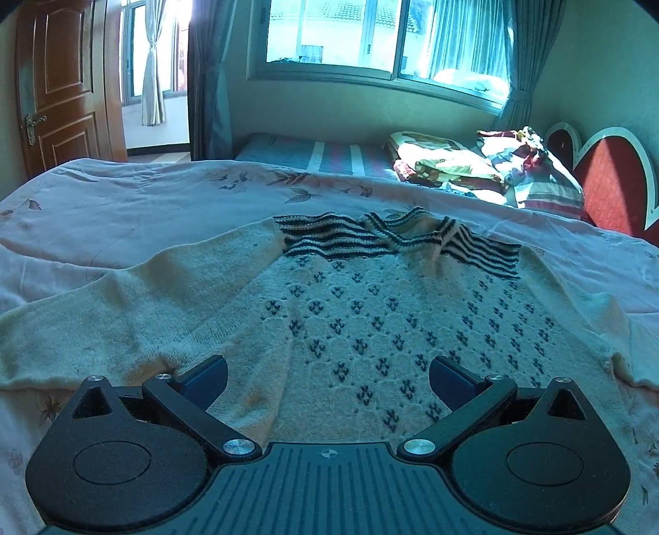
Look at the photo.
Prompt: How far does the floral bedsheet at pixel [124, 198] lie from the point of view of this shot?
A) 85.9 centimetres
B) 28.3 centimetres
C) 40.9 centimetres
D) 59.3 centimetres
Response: C) 40.9 centimetres

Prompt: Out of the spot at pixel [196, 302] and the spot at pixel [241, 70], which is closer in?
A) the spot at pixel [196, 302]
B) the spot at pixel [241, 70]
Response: A) the spot at pixel [196, 302]

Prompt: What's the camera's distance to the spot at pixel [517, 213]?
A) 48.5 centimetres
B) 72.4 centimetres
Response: A) 48.5 centimetres

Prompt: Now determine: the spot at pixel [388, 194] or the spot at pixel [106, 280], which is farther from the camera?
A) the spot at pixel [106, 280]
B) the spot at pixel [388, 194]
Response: B) the spot at pixel [388, 194]

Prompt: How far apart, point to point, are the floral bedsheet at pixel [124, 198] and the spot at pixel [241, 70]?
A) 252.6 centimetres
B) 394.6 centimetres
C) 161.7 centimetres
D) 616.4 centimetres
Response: C) 161.7 centimetres

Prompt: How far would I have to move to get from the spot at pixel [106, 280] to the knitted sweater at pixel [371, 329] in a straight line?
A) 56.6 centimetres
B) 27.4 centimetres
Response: B) 27.4 centimetres

